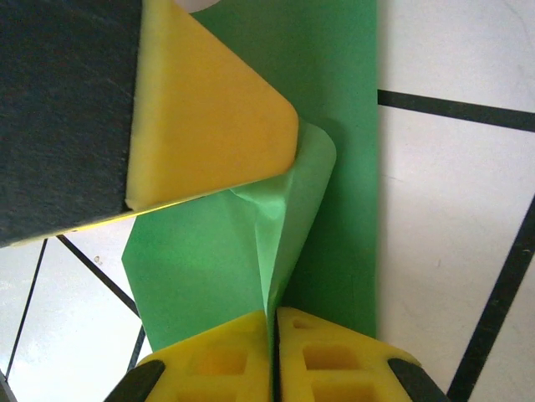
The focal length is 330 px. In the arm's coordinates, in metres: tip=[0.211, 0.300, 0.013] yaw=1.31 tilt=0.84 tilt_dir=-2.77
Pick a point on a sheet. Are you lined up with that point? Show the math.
Sheet: at (334, 126)
Going straight down, the gripper lands at: (283, 324)
Gap right in the picture ≈ 0.020 m
Gap up in the picture ≈ 0.055 m
Picture right, in the arm's axes = (cos(yaw), sin(yaw)) = (cos(1.31), sin(1.31)) = (0.258, 0.966)
Picture up, in the arm's axes = (-sin(yaw), cos(yaw)) = (-0.966, 0.258)
Move = gap right × picture right + gap up × picture up = 0.020 × (0.258, 0.966) + 0.055 × (-0.966, 0.258) = (-0.048, 0.034) m
Target = tip + move = (0.211, 0.300) + (-0.048, 0.034) = (0.163, 0.334) m
Distance to move = √((-0.048)² + 0.034²) = 0.059 m
Lined up (within 0.02 m)? 0.059 ≥ 0.02, so no
